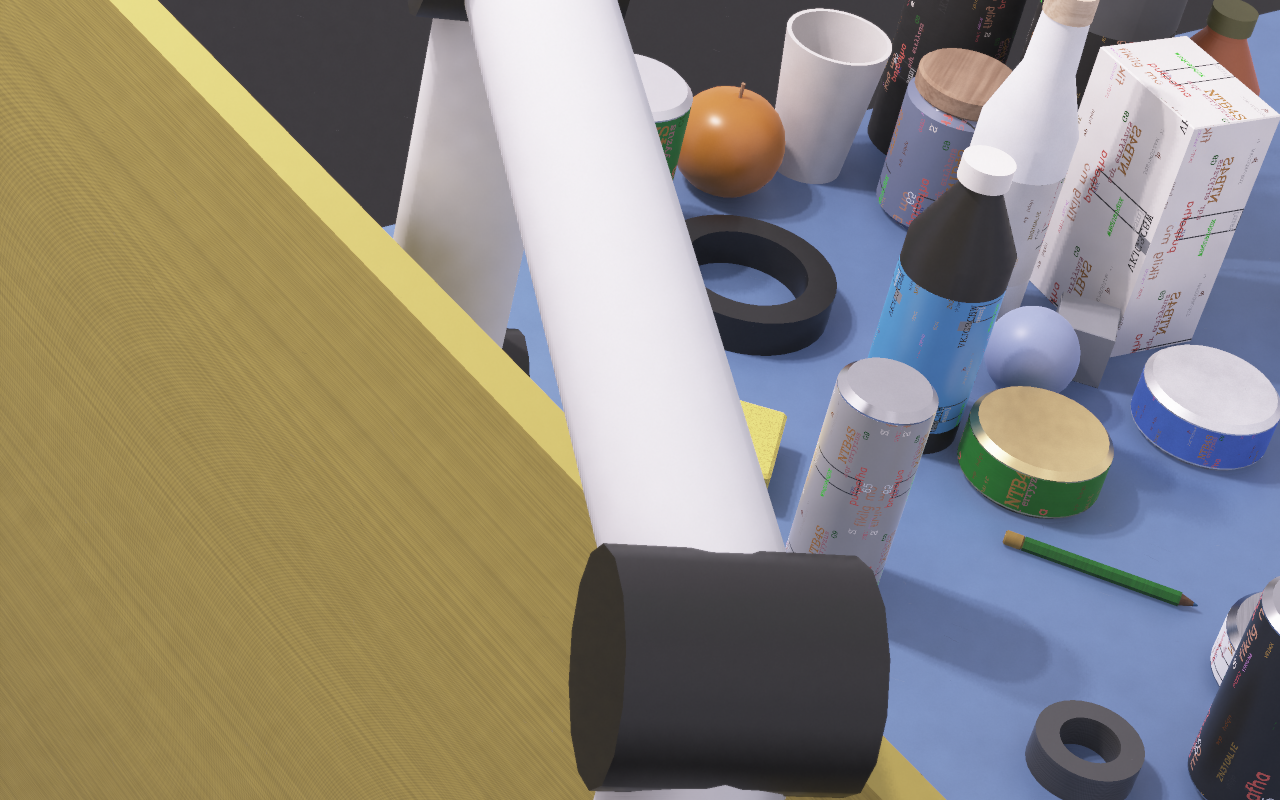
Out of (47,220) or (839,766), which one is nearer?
(839,766)

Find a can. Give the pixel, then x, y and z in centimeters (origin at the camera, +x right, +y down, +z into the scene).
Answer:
[864,462], at (11.4, 3.2, 135.9)

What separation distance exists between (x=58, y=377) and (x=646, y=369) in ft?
1.800

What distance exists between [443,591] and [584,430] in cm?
24.0

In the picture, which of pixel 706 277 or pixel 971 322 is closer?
pixel 971 322

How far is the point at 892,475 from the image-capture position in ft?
4.478

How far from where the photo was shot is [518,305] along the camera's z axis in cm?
158.4

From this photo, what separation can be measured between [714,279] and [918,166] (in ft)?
0.527

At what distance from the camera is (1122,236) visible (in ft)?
5.353

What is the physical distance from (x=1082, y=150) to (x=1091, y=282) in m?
0.082

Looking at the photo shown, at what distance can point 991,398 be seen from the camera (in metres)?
1.543

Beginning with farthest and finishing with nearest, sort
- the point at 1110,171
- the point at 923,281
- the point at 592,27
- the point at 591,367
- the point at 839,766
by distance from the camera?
1. the point at 1110,171
2. the point at 923,281
3. the point at 592,27
4. the point at 591,367
5. the point at 839,766

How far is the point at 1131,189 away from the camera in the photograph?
1618mm

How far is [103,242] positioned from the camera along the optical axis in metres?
1.228

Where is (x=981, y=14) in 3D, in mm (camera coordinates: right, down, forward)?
(219, -248, 1727)

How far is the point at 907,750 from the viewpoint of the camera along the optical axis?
134.8 centimetres

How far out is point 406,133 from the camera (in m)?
2.956

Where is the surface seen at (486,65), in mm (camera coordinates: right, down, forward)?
(-55, -120, 964)
